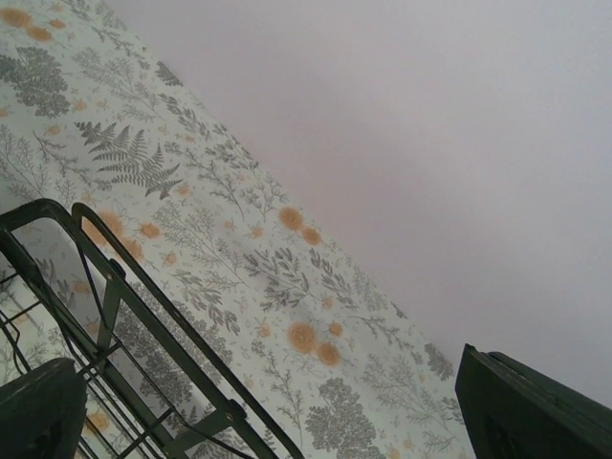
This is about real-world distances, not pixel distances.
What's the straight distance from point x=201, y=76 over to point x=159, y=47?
roughly 9.5 cm

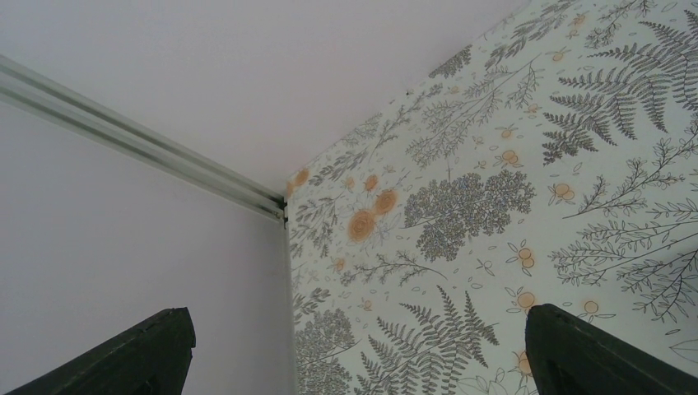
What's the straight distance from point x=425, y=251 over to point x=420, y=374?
roughly 11.0 cm

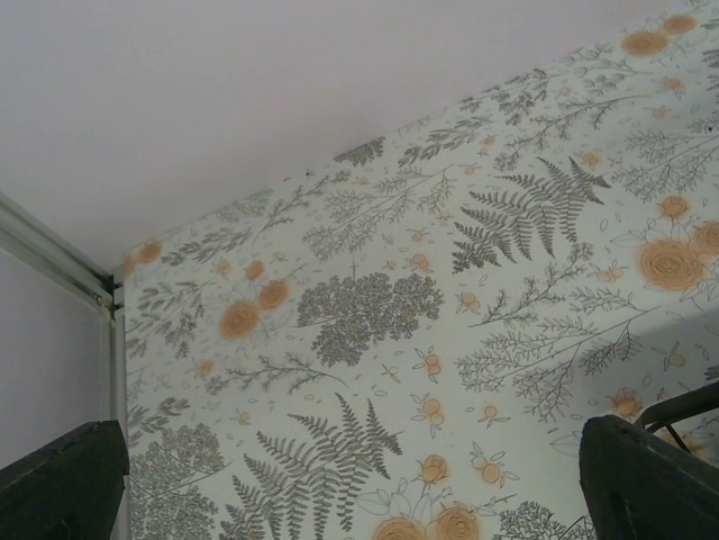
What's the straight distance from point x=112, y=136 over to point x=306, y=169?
roughly 19.7 cm

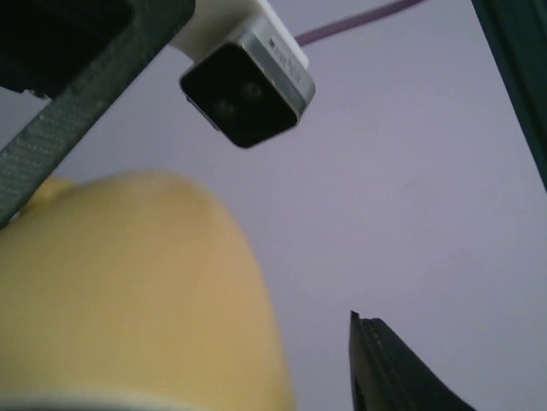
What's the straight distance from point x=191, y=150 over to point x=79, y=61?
roughly 42.9 cm

